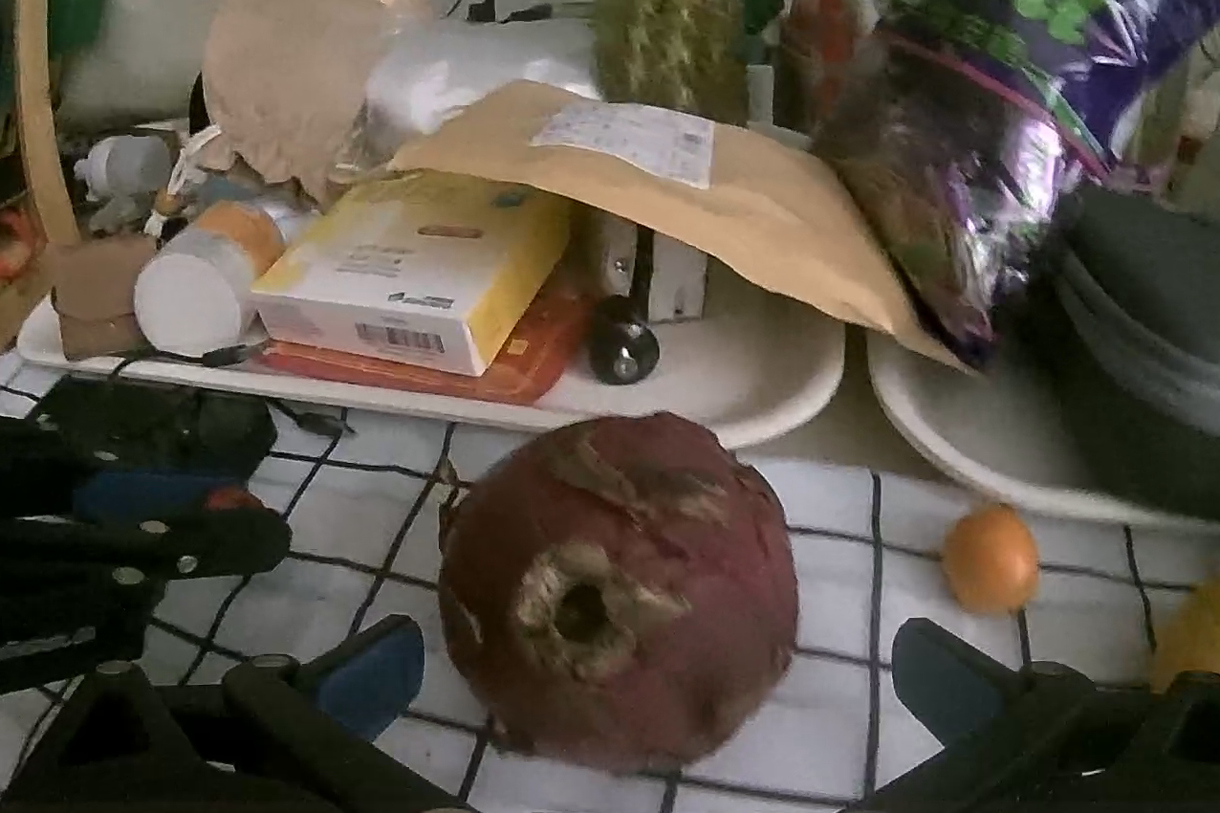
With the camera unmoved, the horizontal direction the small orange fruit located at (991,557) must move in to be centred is left.
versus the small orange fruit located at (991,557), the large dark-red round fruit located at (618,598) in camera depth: closer
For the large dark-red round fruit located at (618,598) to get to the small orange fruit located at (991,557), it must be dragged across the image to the right.
